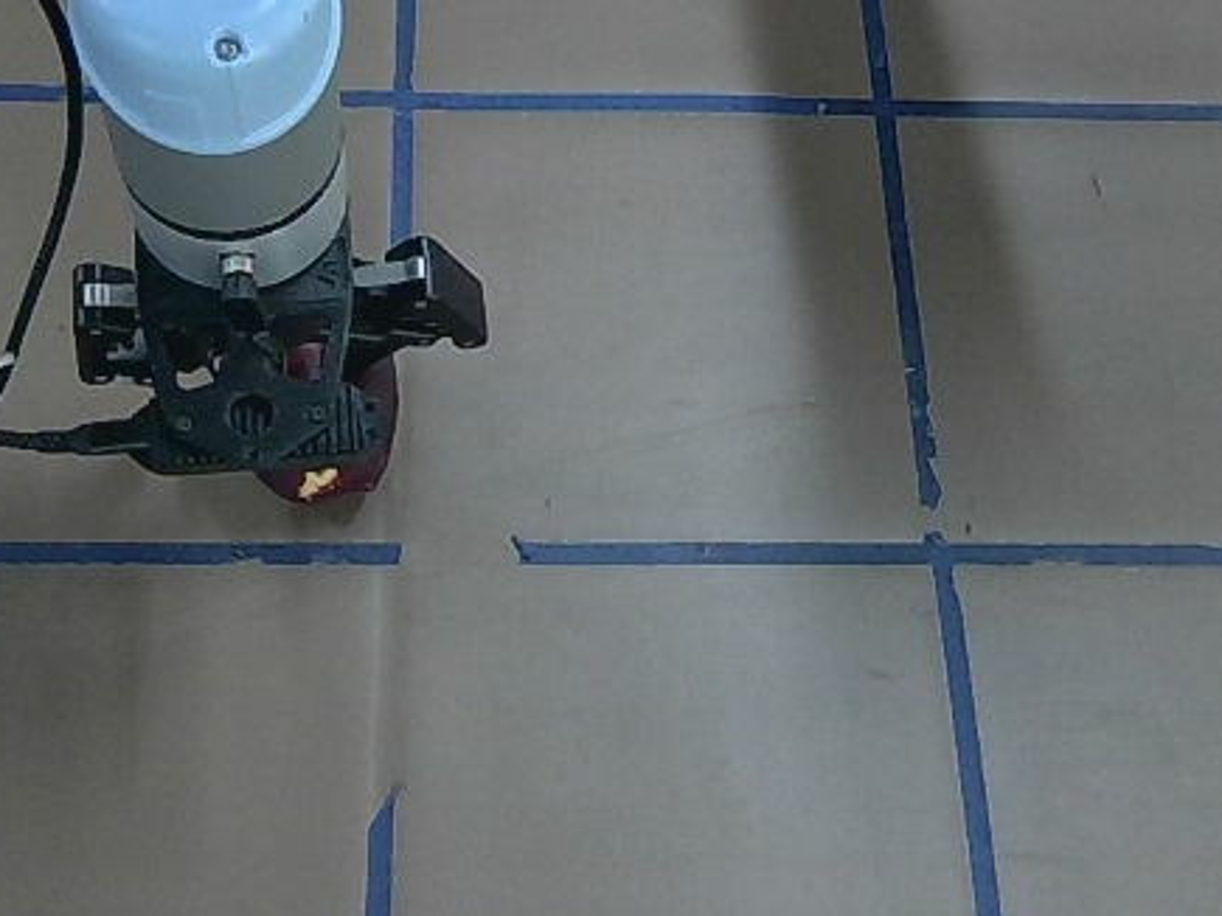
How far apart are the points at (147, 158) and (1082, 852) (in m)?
0.481
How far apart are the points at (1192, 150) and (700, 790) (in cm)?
41.8
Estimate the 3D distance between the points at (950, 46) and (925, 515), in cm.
26.0
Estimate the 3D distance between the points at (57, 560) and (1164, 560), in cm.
48.6
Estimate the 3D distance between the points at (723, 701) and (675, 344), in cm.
16.8
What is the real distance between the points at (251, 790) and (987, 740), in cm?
30.8
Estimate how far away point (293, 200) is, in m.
0.638
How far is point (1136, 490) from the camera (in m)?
0.885
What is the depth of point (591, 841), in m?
0.796
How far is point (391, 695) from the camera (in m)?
0.824
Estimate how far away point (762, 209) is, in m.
0.945
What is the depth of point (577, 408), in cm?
89.4
